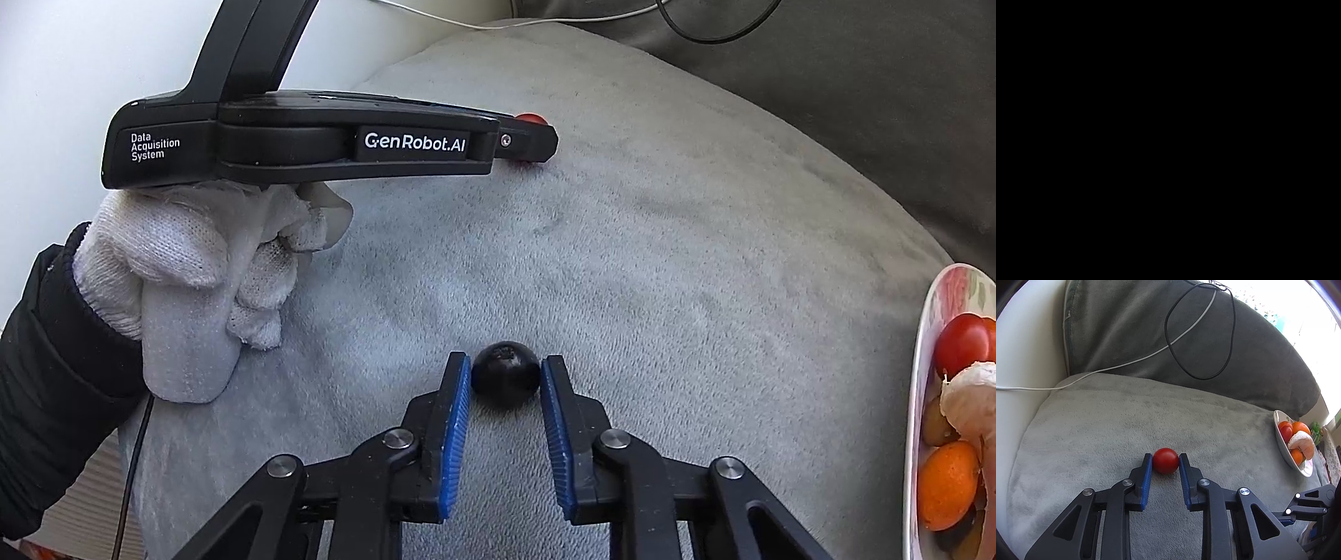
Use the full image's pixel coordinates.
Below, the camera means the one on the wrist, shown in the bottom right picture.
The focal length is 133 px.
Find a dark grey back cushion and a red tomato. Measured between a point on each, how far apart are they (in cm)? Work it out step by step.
Dark grey back cushion: pixel (1146, 329), depth ≈ 16.4 cm
Red tomato: pixel (1165, 460), depth ≈ 11.4 cm
Gap across the image ≈ 17.7 cm
Depth gap = 16.4 - 11.4 = 5.0 cm
Distance = √(gap across the image² + depth gap²) = √(17.7² + 5.0²) = 18.4 cm
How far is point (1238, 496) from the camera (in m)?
0.062
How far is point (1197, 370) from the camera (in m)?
0.228
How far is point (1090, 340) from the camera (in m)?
0.156
